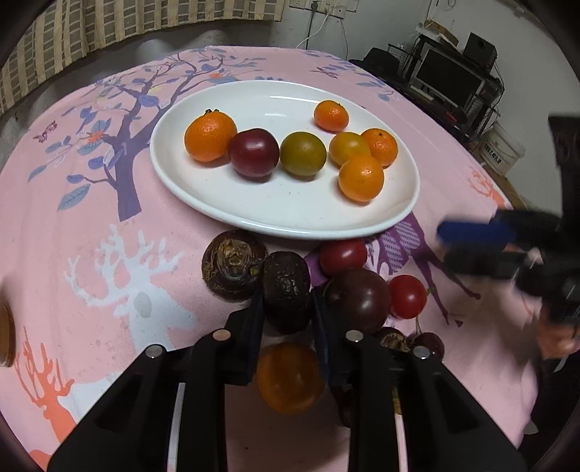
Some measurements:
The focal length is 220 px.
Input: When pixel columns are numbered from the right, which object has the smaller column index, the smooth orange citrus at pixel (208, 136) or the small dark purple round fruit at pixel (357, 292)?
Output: The small dark purple round fruit.
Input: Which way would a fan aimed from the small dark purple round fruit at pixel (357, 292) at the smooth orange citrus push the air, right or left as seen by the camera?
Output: Left.
